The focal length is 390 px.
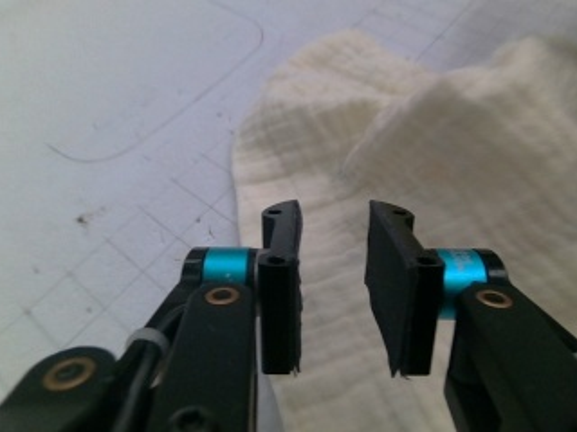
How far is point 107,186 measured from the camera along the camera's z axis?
0.610 ft

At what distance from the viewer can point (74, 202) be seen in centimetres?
18.2

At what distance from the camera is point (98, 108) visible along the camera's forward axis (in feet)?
0.704

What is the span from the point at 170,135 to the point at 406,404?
0.162 meters

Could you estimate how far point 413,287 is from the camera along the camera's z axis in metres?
0.072

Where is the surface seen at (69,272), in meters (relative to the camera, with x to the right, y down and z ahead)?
(-0.091, 0.023, 0.163)

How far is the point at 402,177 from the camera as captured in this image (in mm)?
147

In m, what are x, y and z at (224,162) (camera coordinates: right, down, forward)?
(-0.031, -0.026, 0.191)

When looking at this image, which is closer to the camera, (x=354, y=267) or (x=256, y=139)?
(x=354, y=267)

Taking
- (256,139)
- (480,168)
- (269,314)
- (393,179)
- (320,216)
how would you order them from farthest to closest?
(256,139) → (320,216) → (393,179) → (480,168) → (269,314)

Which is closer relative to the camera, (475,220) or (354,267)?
(475,220)

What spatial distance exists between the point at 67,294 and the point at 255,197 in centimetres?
8.6

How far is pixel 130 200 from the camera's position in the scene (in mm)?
181

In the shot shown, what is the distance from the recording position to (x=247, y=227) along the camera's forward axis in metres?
0.169

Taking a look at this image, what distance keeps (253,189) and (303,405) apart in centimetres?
9.3

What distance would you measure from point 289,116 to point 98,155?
98 mm

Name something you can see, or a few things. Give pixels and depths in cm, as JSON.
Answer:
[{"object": "cloth", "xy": [500, 179], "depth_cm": 12.5}]

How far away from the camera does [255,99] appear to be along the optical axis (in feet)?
0.695
